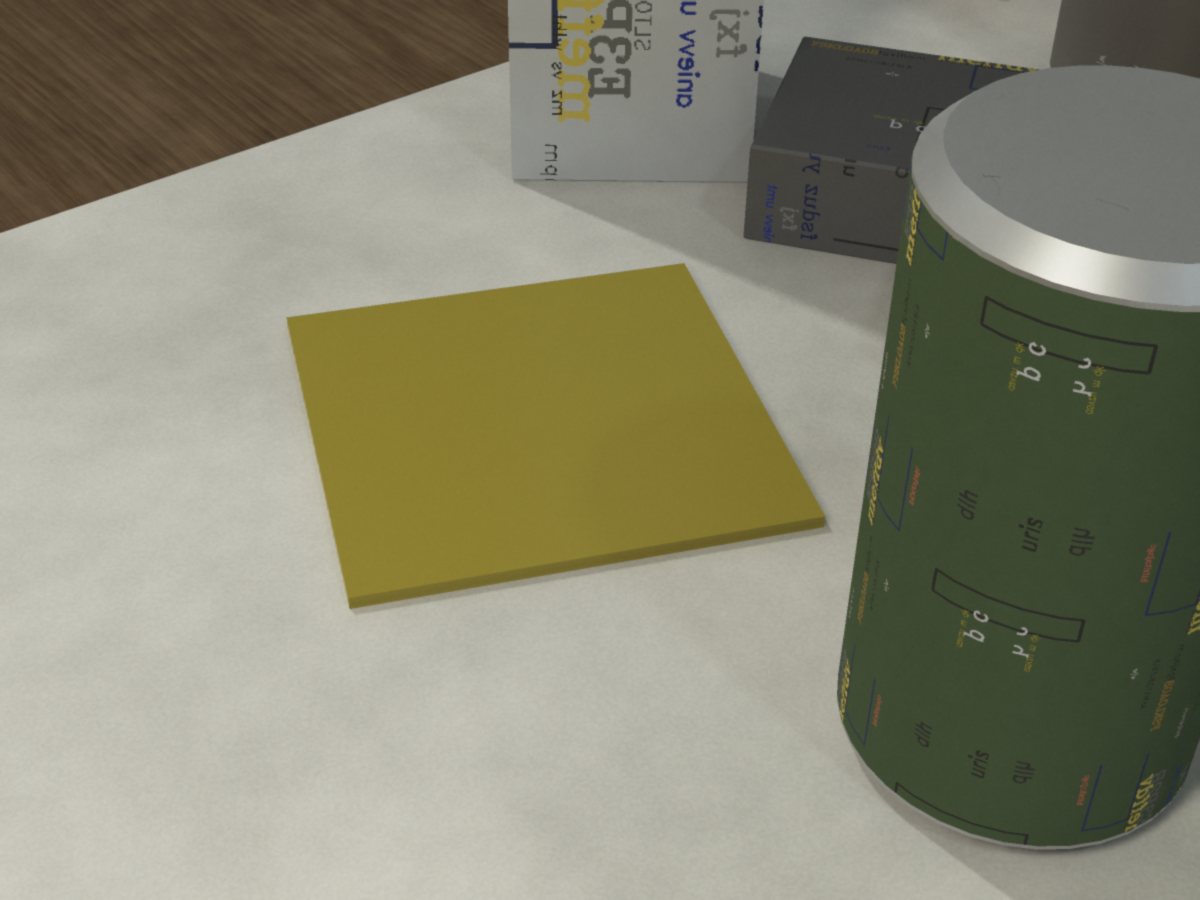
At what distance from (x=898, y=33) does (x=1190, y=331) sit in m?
0.351

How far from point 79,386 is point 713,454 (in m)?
0.151

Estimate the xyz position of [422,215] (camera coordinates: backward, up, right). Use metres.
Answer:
(-0.469, 0.064, -0.048)

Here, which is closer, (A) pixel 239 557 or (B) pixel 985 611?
(B) pixel 985 611

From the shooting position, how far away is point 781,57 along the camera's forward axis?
54.6 cm

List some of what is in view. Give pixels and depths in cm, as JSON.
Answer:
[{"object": "tile", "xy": [537, 433], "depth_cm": 39.0}]

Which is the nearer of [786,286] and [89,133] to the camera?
[786,286]

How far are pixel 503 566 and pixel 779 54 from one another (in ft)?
0.836

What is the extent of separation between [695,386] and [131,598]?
137 mm

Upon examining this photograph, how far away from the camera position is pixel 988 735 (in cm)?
28.6

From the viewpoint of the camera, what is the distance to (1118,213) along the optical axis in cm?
23.9

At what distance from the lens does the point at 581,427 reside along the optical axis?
39.2 cm

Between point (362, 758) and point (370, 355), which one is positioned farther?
point (370, 355)

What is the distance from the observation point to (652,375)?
1.339 ft

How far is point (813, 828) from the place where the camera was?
1.011 feet

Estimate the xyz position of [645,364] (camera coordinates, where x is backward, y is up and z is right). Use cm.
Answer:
(-41.1, 2.0, 1.1)

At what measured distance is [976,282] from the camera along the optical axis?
0.793ft

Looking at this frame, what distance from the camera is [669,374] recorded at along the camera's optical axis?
16.08 inches
